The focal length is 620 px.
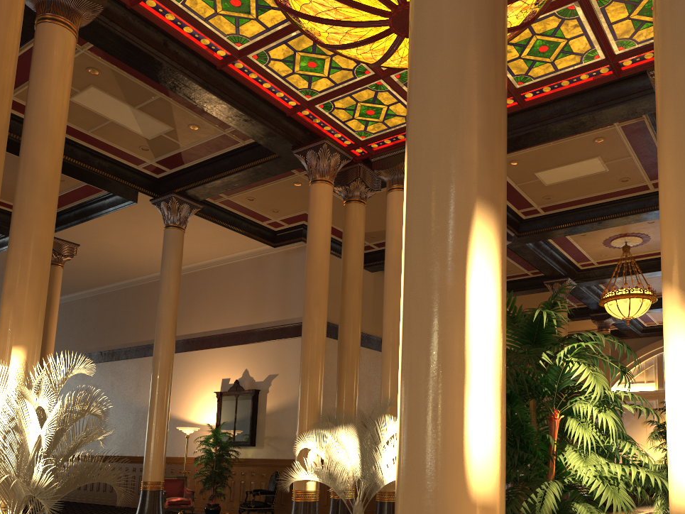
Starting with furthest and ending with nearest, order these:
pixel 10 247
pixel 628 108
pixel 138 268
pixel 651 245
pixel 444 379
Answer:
1. pixel 138 268
2. pixel 651 245
3. pixel 628 108
4. pixel 10 247
5. pixel 444 379

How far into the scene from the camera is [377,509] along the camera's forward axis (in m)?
8.09

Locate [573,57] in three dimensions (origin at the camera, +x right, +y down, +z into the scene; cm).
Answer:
(276, -237, 780)

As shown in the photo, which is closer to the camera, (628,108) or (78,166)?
(628,108)

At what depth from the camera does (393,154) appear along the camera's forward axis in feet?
31.3

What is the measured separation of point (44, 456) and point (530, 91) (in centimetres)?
709

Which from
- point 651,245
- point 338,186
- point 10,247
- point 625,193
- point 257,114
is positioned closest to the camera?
point 10,247

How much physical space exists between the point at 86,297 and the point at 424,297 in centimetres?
1949

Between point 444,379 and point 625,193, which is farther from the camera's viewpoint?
point 625,193

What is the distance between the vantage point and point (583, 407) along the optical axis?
2426 millimetres

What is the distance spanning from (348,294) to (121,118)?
4.19 m

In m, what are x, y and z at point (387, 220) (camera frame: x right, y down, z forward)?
(0.67, -0.53, 9.47)

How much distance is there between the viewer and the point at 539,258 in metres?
13.8

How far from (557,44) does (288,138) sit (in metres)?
3.85

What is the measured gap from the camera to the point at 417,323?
1927mm

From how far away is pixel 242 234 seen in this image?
1321 cm

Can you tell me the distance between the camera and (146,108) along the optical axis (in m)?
9.48

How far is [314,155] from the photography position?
9.44 m

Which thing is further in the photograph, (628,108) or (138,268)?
(138,268)

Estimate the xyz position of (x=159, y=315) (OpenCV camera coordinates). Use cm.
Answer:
(-315, 103, 1093)

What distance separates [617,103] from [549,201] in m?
3.67

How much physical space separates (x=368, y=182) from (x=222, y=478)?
7.09 m

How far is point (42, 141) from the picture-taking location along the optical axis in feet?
20.0
